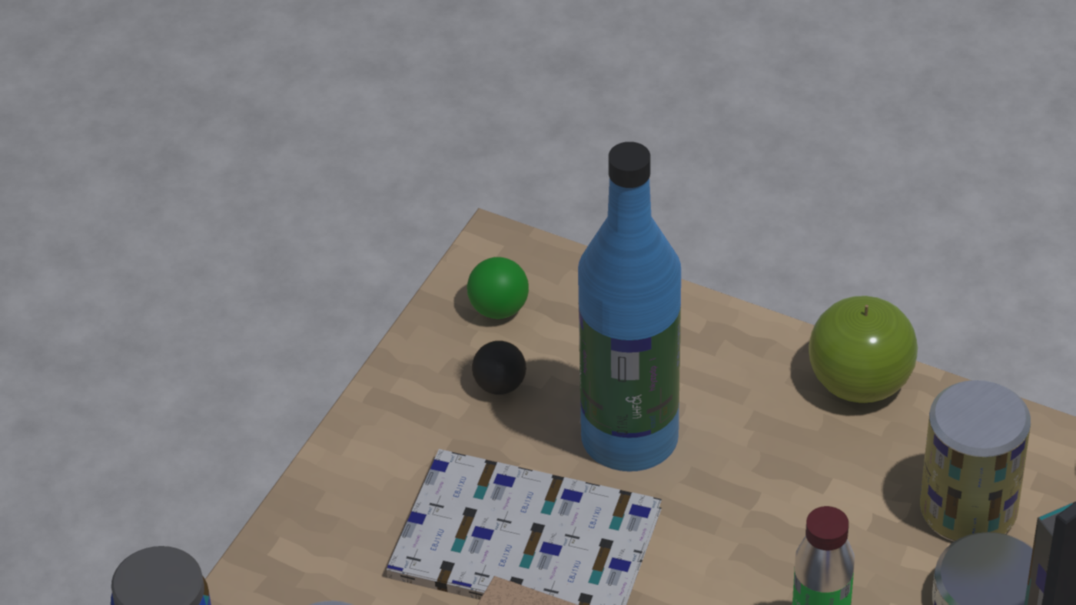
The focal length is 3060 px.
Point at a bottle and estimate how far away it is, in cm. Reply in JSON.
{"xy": [629, 325], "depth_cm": 223.5}
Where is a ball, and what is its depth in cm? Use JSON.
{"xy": [497, 287], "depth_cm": 243.3}
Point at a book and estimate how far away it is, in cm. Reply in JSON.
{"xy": [523, 533], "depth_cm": 230.2}
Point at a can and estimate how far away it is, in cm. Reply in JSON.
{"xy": [974, 459], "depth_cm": 222.3}
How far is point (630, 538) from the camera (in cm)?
229.6
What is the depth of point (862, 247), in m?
3.62
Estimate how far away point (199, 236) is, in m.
3.65
